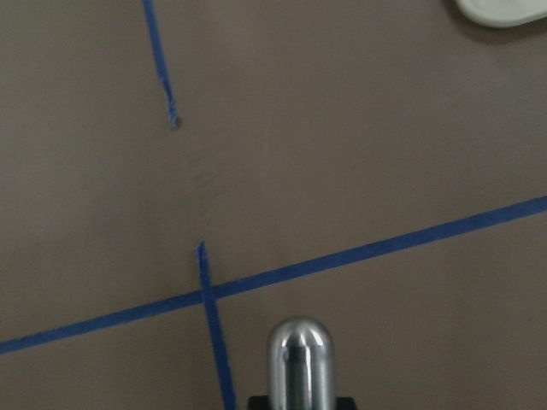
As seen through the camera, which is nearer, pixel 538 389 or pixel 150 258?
pixel 538 389

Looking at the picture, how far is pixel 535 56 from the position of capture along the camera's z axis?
0.290 m

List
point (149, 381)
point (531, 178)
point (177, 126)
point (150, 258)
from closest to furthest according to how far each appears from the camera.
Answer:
1. point (531, 178)
2. point (149, 381)
3. point (150, 258)
4. point (177, 126)

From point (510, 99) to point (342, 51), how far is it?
0.432 feet

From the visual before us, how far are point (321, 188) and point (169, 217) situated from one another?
125mm

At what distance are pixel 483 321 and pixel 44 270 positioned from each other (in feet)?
1.116

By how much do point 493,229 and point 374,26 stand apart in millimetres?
186

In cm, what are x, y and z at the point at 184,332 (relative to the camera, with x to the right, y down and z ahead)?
(-6.7, 9.3, 29.6)

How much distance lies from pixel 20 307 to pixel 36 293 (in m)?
0.018

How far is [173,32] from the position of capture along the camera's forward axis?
14.74 inches

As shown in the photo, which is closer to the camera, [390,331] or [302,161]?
[390,331]

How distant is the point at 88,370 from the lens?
0.306 m

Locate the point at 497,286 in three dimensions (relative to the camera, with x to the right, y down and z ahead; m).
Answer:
(0.144, 0.051, 0.256)

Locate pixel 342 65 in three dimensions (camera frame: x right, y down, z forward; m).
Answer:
(0.056, -0.116, 0.324)

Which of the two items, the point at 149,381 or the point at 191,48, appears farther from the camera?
the point at 191,48

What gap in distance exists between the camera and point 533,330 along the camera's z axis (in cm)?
24.5

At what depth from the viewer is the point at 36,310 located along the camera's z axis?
1.084 ft

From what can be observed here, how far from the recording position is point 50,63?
401 millimetres

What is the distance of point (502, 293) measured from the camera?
0.254 meters

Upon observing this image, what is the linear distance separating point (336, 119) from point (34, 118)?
0.959 feet

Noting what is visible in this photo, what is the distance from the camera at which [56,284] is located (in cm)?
33.2

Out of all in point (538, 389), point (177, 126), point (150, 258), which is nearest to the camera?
point (538, 389)

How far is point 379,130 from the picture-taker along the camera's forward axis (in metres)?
0.302
